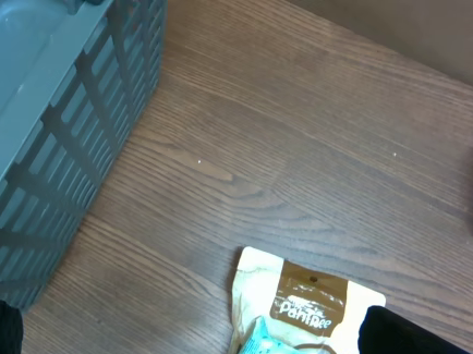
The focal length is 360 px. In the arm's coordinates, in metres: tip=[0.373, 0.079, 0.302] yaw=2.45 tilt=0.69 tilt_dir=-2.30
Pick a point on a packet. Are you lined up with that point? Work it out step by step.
Packet: pixel (300, 306)
Spot straight below the gripper: (175, 290)
Gap right in the picture ≈ 0.123 m
Gap up in the picture ≈ -0.014 m
Picture right, in the arm's axes = (cos(yaw), sin(yaw)) = (cos(2.45), sin(2.45)) = (-0.770, 0.638)
Picture up, in the arm's axes = (-sin(yaw), cos(yaw)) = (-0.638, -0.770)
Move = gap right × picture right + gap up × picture up = 0.123 × (-0.770, 0.638) + (-0.014) × (-0.638, -0.770) = (-0.086, 0.089) m
Goal = tip + move = (0.373, 0.079) + (-0.086, 0.089) = (0.287, 0.168) m
Distance to move = √((-0.086)² + 0.089²) = 0.124 m
Lined up (within 0.02 m)? 0.124 ≥ 0.02, so no
